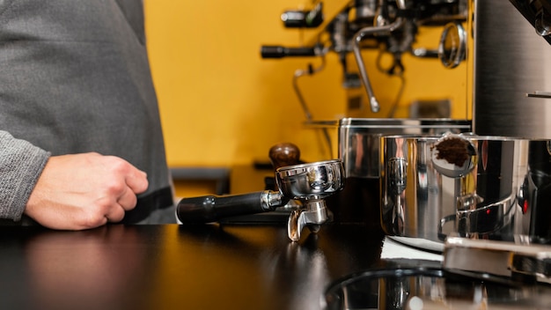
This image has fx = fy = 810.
From the image, the width of the black rubber grip at [218, 207] is estimated at 1.0 in.
The picture puts the black rubber grip at [218, 207] at a depth of 35.6 in.
